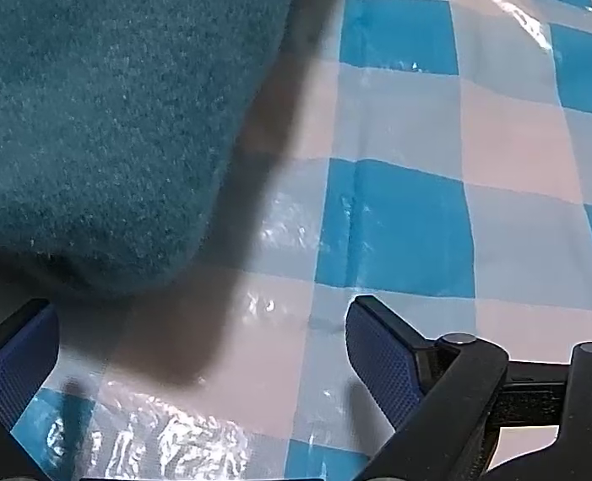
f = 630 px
the spot at x=397, y=84 observed depth (m): 0.27
dist the spot at x=551, y=315 to the spot at x=62, y=297 (m): 0.17
the spot at x=16, y=166 depth from viewpoint (m): 0.16
sensor-to-spot at x=551, y=315 distance (m): 0.21
estimated depth of the spot at x=62, y=297 (m): 0.20
shallower of the spot at x=350, y=225 and the spot at x=345, y=431: spot at x=345, y=431
